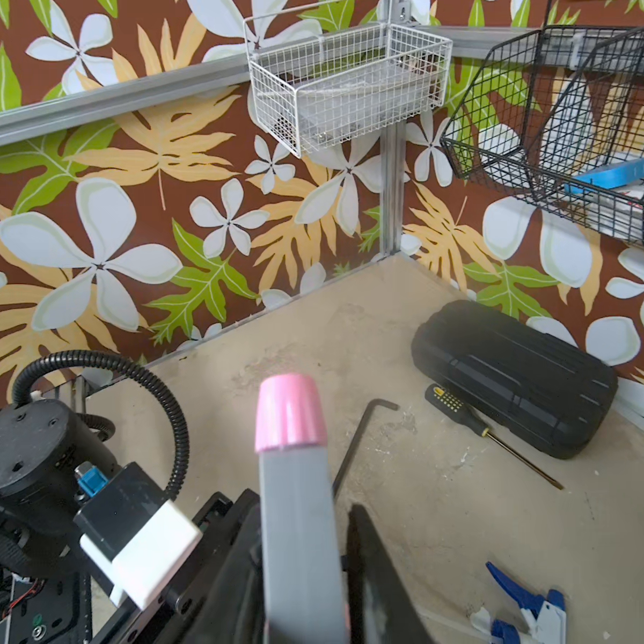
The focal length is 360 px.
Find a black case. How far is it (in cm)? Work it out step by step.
Pixel: (516, 372)
Opposite edges: (486, 414), (536, 330)
Span in pixels = sqrt((536 - 486)**2 + (414 - 330)**2) = 98 px
Physical span ~ 14.1 cm
Depth = focal length * physical span / span in pixels = 360 * 14.1 / 98 = 51.8 cm
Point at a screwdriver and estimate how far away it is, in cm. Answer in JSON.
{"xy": [447, 403], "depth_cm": 52.3}
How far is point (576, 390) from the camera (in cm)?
45.8
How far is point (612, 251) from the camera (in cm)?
47.2
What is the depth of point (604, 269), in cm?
48.9
